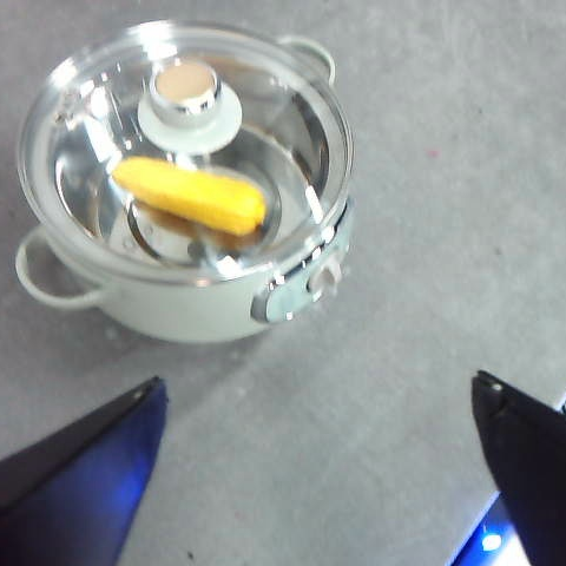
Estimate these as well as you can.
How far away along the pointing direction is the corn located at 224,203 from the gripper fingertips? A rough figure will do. 31 centimeters.
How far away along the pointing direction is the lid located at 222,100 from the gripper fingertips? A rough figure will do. 28 centimeters.
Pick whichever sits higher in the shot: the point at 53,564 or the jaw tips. The jaw tips.
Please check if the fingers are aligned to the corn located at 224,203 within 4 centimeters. No.
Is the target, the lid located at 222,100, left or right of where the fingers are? Left.
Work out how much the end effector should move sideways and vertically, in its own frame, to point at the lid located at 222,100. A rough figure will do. 7 centimeters to the left, then 6 centimeters up.
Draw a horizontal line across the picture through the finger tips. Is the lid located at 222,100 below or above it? Above.
